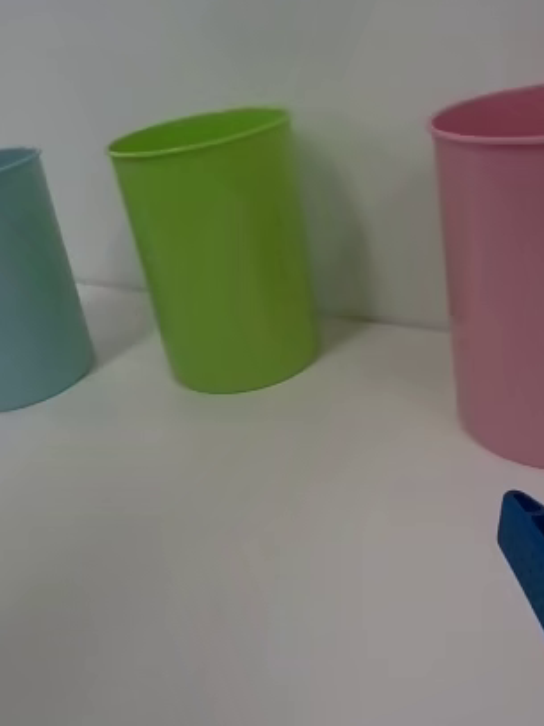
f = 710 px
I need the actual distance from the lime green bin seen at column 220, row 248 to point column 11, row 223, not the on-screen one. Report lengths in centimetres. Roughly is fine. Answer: 19
